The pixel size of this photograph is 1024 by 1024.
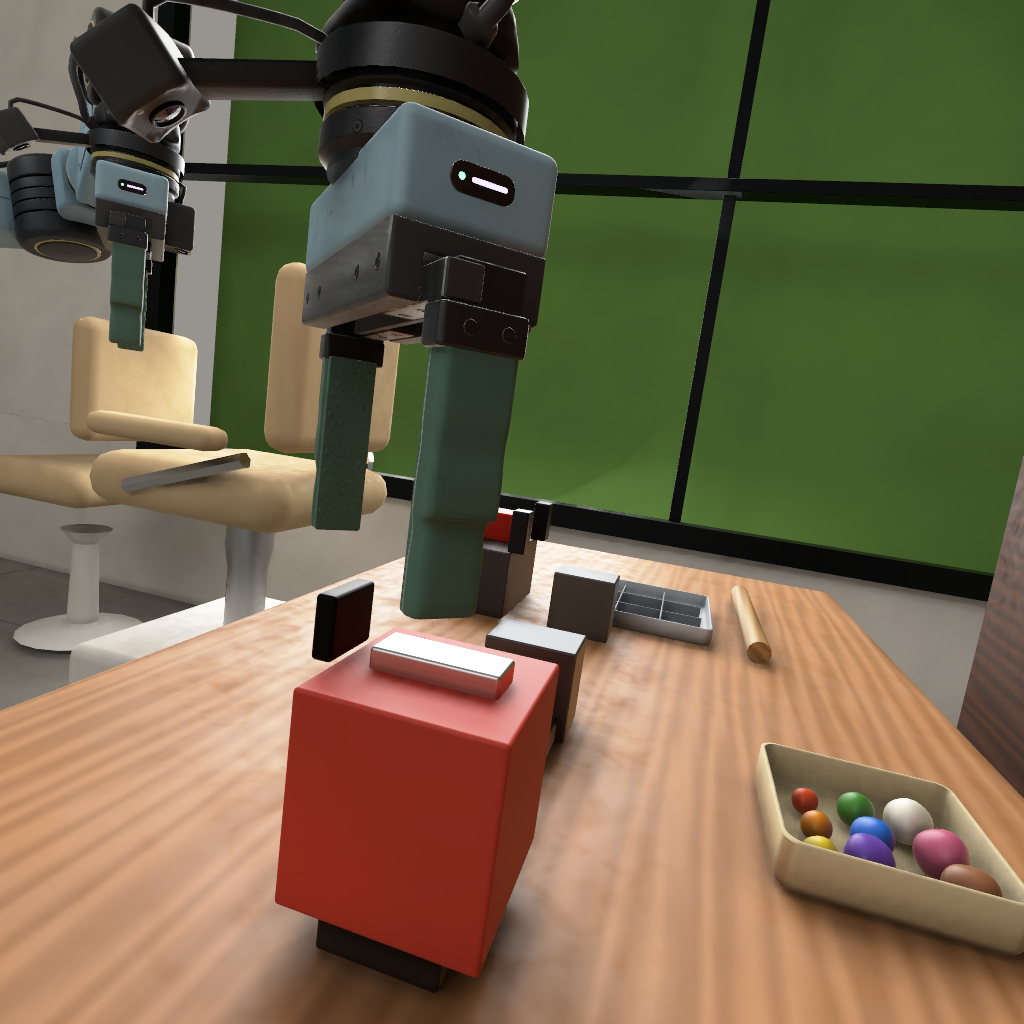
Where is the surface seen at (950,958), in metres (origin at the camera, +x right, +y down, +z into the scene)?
(0.214, 0.218, 0.306)

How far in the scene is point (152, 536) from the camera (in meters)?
2.794

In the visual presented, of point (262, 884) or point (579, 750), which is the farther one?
point (579, 750)

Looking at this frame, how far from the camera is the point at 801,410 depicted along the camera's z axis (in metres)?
2.351

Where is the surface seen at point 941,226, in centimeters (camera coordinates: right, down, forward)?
(148.8, -98.9, 217.5)

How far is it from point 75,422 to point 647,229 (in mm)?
2098

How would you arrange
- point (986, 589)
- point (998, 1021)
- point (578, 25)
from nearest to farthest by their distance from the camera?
point (998, 1021)
point (986, 589)
point (578, 25)

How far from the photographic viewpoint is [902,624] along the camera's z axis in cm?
201.3

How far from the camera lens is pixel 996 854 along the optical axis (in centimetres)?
34.8

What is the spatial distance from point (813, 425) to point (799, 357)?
25.8 centimetres

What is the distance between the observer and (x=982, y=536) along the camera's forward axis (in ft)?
7.323

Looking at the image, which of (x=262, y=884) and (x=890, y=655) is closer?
(x=262, y=884)

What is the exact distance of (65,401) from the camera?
2853mm

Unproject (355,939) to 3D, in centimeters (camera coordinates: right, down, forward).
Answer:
(-6.4, 17.5, 25.7)

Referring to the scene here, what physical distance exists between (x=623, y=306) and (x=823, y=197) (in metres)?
0.774

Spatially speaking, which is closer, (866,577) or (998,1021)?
(998,1021)

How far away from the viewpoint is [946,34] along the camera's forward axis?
2.118 meters

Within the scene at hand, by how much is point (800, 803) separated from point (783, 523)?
218.2 centimetres

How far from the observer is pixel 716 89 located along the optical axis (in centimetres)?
232.3

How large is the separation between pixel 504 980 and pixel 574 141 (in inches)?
109.38

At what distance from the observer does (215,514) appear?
1344 millimetres

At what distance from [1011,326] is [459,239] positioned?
2684mm

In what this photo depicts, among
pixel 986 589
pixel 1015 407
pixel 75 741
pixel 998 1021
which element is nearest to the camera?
pixel 998 1021
